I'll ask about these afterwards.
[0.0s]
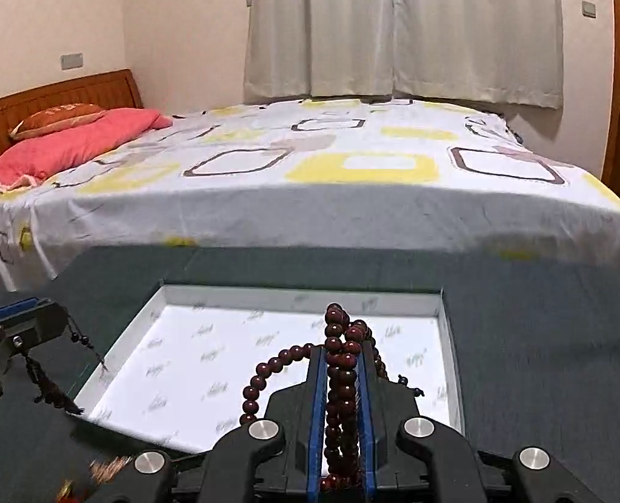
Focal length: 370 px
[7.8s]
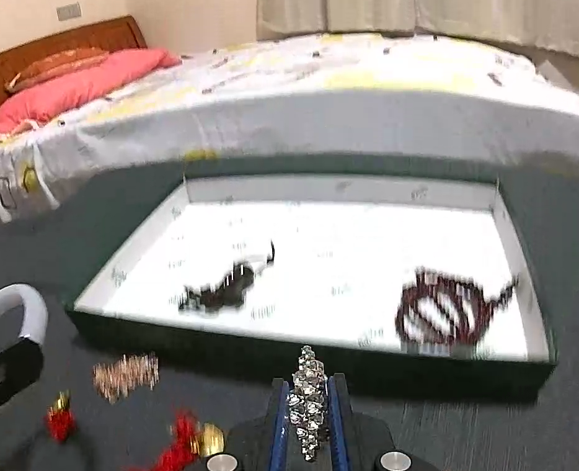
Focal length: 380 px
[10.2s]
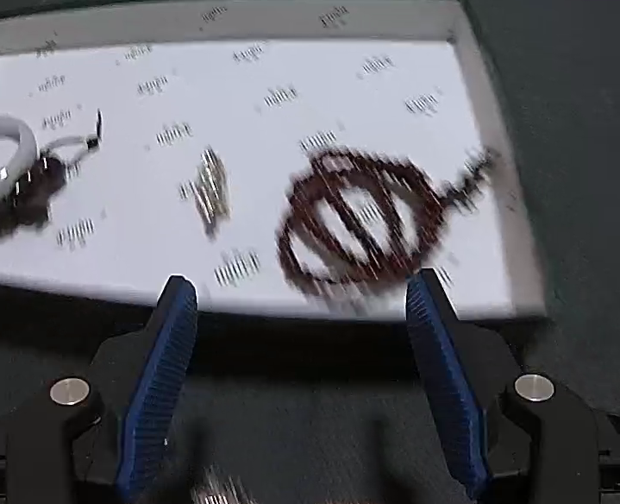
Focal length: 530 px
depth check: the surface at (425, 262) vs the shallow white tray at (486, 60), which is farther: From the camera's viewpoint, the farther of the surface at (425, 262) and the shallow white tray at (486, 60) is the shallow white tray at (486, 60).
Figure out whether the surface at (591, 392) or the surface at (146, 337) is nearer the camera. Of the surface at (591, 392) and the surface at (146, 337), the one nearer the lens is the surface at (146, 337).
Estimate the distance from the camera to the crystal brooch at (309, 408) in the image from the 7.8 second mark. Looking through the camera, the crystal brooch at (309, 408) in the image from the 7.8 second mark is about 0.115 m away.
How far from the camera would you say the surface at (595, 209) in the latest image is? The surface at (595, 209) in the latest image lies at roughly 0.212 m from the camera.
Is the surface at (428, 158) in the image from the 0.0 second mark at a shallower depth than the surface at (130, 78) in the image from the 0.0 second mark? Yes
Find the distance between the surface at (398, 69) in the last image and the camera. The surface at (398, 69) in the last image lies at roughly 0.277 m from the camera.
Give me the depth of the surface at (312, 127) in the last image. Seen from the camera, the surface at (312, 127) in the last image lies at a depth of 0.252 m.
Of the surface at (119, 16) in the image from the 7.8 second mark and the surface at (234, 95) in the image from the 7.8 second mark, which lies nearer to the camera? Between the surface at (234, 95) in the image from the 7.8 second mark and the surface at (119, 16) in the image from the 7.8 second mark, the nearer to the camera turns out to be the surface at (234, 95) in the image from the 7.8 second mark.
